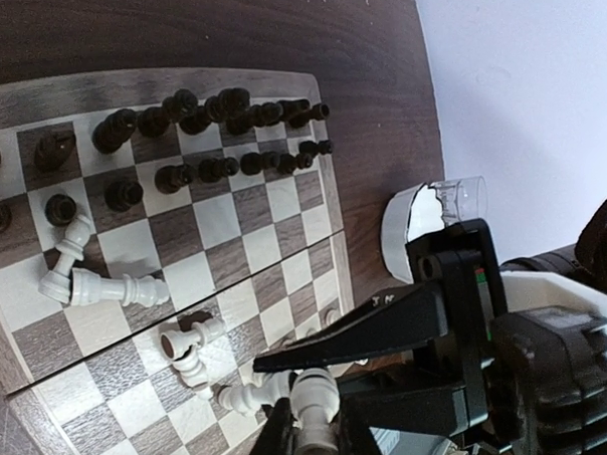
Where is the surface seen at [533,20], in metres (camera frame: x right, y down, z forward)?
(0.433, -0.400, 0.460)

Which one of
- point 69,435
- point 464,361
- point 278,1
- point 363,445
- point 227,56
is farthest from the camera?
point 278,1

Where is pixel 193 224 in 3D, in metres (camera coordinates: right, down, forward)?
(-0.066, -0.002, 0.196)

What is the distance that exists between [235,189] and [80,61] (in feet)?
0.433

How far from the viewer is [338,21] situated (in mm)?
346

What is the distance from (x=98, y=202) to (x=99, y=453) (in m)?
0.143

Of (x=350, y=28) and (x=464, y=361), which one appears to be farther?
(x=350, y=28)

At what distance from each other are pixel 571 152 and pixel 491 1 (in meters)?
0.334

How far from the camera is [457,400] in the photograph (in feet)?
0.349

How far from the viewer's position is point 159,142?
0.178 m

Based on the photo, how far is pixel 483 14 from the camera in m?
0.516

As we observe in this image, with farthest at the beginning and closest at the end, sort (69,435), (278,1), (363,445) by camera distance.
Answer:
1. (278,1)
2. (69,435)
3. (363,445)

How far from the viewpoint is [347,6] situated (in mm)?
361

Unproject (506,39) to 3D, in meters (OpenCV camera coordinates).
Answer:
(0.387, -0.367, 0.505)

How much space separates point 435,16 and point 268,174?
1.973 ft

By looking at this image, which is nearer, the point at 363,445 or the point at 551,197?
the point at 363,445

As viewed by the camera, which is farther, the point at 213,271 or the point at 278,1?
the point at 278,1

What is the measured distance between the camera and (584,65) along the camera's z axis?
0.422 metres

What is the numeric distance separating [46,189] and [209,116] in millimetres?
93

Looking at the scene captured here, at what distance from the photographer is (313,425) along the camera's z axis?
0.081 m

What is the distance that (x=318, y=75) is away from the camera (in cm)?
32.0

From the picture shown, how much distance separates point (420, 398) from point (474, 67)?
2.158 ft

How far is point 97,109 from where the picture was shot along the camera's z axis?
14.9 cm
